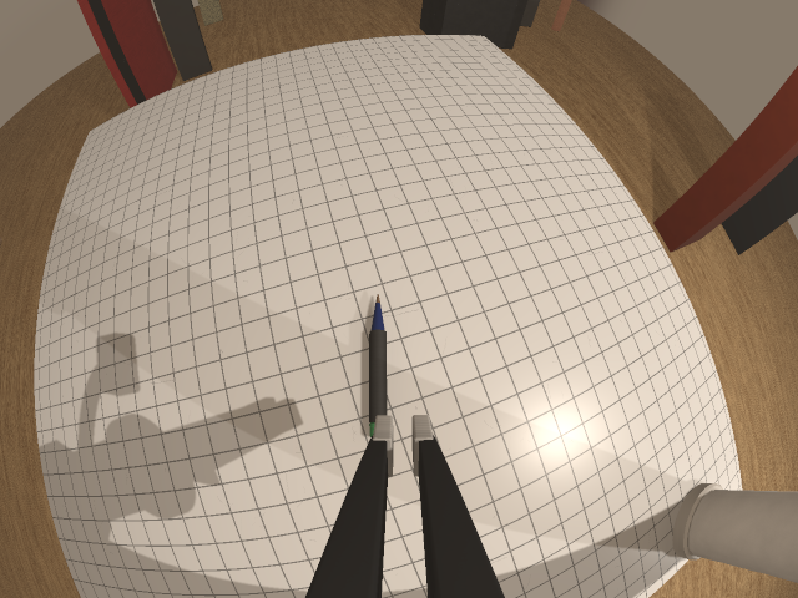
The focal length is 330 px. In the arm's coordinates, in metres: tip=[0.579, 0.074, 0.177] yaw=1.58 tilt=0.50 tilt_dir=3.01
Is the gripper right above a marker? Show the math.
Marker: at (377, 368)
Spot straight below the gripper: (392, 429)
Gap right in the image ≈ -0.011 m
Gap up in the image ≈ 0.045 m
Image right, in the arm's axes = (cos(yaw), sin(yaw)) = (cos(1.58), sin(1.58)) = (-0.009, 1.000)
Image up, in the arm's axes = (-sin(yaw), cos(yaw)) = (-1.000, -0.009)
Move = gap right × image right + gap up × image up = -0.011 × (-0.009, 1.000) + 0.045 × (-1.000, -0.009) = (-0.045, -0.011) m
Goal = tip + move = (0.579, 0.074) + (-0.045, -0.011) = (0.534, 0.063) m
Distance to move = √((-0.045)² + (-0.011)²) = 0.046 m
Lined up (within 0.02 m)? 0.046 ≥ 0.02, so no
